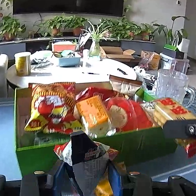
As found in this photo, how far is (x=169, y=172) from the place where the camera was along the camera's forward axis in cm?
28.5

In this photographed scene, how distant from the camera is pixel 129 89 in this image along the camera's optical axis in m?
0.421

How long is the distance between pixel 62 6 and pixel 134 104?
2.479 meters

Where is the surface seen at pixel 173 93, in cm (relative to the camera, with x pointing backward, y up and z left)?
(-44.5, 1.6, -18.9)

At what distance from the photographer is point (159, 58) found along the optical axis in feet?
9.224

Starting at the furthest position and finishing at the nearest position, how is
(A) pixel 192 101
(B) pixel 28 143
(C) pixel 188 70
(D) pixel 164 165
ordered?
(C) pixel 188 70
(A) pixel 192 101
(D) pixel 164 165
(B) pixel 28 143

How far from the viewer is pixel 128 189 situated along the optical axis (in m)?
0.090

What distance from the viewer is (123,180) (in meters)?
0.096

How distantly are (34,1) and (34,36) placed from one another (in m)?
0.499

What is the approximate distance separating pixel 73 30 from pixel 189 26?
2790 millimetres

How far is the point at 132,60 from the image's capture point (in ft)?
8.787

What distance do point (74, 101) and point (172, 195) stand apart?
0.288m

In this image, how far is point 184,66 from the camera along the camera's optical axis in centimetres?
285.9

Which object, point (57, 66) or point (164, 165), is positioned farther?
point (57, 66)

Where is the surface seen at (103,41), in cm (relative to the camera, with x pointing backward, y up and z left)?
(-267.6, 82.4, -9.0)

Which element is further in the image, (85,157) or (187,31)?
(187,31)

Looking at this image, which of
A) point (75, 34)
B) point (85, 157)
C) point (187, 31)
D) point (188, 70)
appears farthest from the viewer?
point (187, 31)

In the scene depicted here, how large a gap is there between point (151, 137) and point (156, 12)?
3287 mm

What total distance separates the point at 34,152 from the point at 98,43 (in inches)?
49.60

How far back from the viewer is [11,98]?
1.601 feet

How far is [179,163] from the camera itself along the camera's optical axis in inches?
12.00

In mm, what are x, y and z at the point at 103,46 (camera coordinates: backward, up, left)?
(-2700, 756, -85)
